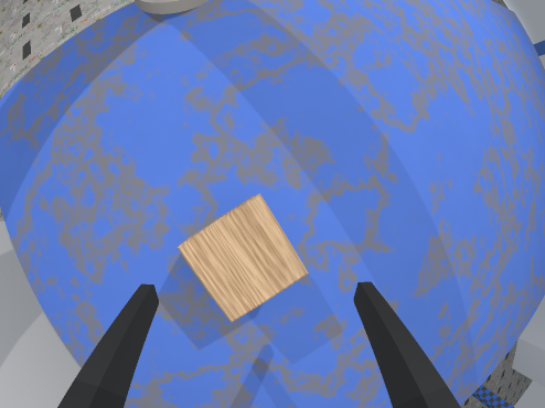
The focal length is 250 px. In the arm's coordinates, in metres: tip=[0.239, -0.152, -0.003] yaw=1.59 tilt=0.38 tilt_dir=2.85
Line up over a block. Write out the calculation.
Block: pixel (243, 258)
Where the gripper would land: (252, 284)
Gap right in the picture ≈ -0.005 m
Gap up in the picture ≈ 0.015 m
Picture right, in the arm's axes = (cos(yaw), sin(yaw)) = (cos(1.59), sin(1.59)) = (-0.019, 1.000)
Picture up, in the arm's axes = (-sin(yaw), cos(yaw)) = (-1.000, -0.019)
Move = gap right * picture right + gap up * picture up = -0.005 * (-0.019, 1.000) + 0.015 * (-1.000, -0.019) = (-0.015, -0.005) m
Target = tip + move = (0.239, -0.152) + (-0.015, -0.005) = (0.224, -0.157) m
Distance to move = sqrt((-0.015)^2 + (-0.005)^2) = 0.016 m
Lined up before moving (within 0.02 m)? 0.016 < 0.02, so yes
